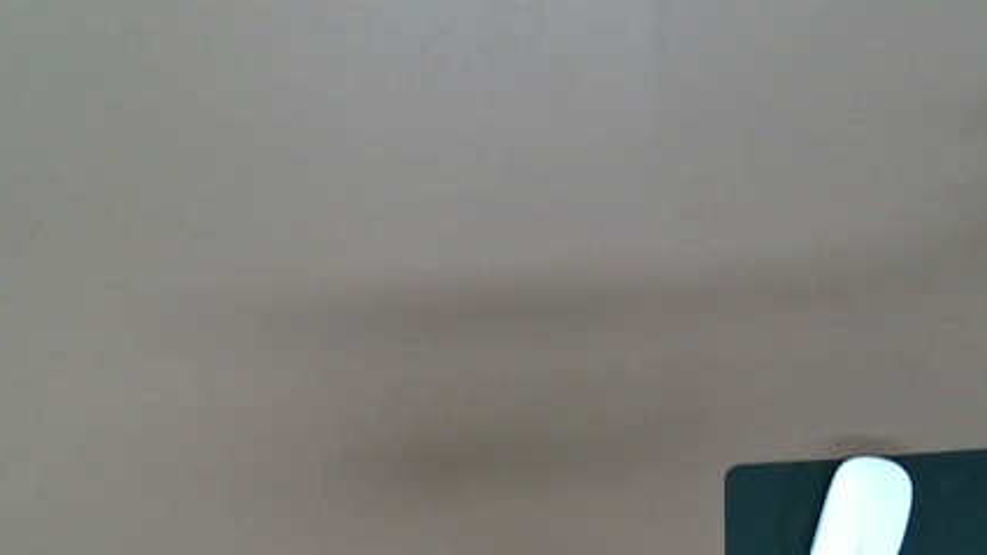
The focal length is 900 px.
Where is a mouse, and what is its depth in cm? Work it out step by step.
Pixel: (867, 505)
Opposite edges: (821, 518), (902, 541)
Size in pixels = √((902 − 821)² + (541 − 518)²) = 84 px
Actual size ≈ 6.1 cm
Distance = focal length × actual size / size in pixels = 900 × 6.1 / 84 = 65.4 cm
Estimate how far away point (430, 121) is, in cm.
55.8
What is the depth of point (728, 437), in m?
0.626
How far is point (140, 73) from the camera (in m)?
0.553
